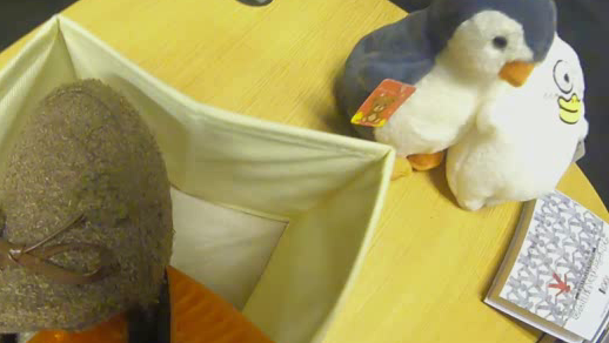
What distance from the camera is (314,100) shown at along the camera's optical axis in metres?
0.391

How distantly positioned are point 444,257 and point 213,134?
0.303m

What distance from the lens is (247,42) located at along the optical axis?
398mm

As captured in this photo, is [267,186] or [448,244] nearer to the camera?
[267,186]

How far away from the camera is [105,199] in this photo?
11.2cm

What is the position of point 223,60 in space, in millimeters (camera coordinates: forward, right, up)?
(381, -80, 133)

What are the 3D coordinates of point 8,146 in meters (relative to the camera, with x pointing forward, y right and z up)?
(0.161, -0.155, 0.012)

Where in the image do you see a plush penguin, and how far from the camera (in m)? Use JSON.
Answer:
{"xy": [468, 81], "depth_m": 0.274}

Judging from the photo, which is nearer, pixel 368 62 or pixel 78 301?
pixel 78 301

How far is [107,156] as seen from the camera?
0.388 ft

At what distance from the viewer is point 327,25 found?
0.441m

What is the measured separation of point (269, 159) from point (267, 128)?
1.26 inches

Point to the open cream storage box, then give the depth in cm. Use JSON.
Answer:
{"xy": [209, 154], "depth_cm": 20.1}

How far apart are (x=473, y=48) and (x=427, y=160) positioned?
0.155 m

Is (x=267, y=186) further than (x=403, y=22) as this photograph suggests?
No

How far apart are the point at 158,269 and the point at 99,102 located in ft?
0.246

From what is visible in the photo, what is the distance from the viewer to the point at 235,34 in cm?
39.9

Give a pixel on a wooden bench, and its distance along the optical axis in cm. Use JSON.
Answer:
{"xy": [196, 25], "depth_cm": 39.0}

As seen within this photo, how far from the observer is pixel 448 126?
30.9 centimetres

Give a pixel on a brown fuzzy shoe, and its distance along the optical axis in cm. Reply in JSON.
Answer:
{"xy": [80, 201], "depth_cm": 10.7}

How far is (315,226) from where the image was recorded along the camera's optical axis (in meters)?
0.240
